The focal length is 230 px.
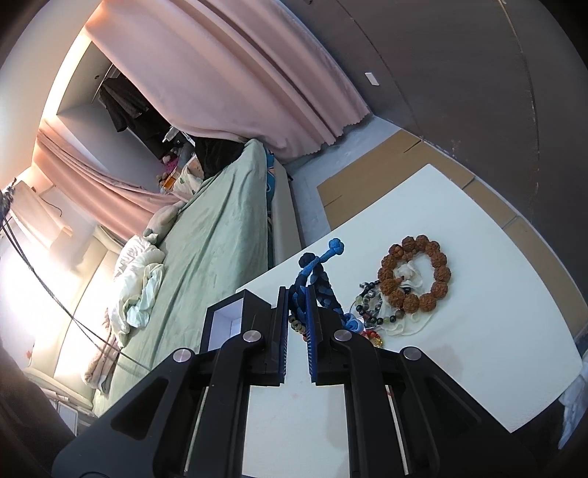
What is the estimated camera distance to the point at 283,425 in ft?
0.69

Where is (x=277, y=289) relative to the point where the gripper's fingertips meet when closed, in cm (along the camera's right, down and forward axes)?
(-3.0, 5.6, 25.3)

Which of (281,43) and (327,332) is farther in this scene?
(281,43)

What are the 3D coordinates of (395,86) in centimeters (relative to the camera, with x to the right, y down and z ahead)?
(48.6, -72.0, 84.0)

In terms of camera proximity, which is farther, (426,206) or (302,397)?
(426,206)

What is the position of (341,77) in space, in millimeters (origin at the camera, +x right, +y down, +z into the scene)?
(325, -1103, 1274)

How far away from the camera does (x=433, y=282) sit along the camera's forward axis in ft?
0.70

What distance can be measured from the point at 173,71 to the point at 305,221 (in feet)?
4.61

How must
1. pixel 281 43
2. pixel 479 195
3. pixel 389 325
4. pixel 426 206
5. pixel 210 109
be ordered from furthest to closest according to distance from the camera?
pixel 210 109 > pixel 281 43 > pixel 479 195 > pixel 426 206 > pixel 389 325

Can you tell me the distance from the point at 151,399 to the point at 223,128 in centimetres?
159.7

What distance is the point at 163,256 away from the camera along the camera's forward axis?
1.22m

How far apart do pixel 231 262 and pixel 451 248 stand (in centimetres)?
50.2

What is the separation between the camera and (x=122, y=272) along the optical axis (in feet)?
3.56

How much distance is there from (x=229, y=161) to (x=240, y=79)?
0.59 metres

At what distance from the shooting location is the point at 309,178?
158.3cm

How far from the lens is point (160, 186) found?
2.03 meters

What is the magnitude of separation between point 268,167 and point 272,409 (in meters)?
1.23

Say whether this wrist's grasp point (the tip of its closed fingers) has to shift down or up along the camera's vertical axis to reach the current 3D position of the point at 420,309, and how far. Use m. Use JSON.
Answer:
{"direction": "down", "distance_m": 0.041}

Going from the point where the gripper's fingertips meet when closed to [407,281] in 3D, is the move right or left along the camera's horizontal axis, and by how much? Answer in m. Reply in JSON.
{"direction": "right", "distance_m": 0.123}

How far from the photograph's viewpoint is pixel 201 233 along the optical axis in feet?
3.01

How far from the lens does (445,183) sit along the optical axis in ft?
0.87

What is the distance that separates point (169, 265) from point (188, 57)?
1401 millimetres

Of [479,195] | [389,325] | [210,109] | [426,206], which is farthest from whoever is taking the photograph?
[210,109]

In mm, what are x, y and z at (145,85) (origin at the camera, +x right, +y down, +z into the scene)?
(-1041, -1051, 1055)

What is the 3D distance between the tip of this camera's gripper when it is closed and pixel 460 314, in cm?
17.4

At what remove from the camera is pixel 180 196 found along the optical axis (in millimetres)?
1793

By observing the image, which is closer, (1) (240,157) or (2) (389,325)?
(2) (389,325)
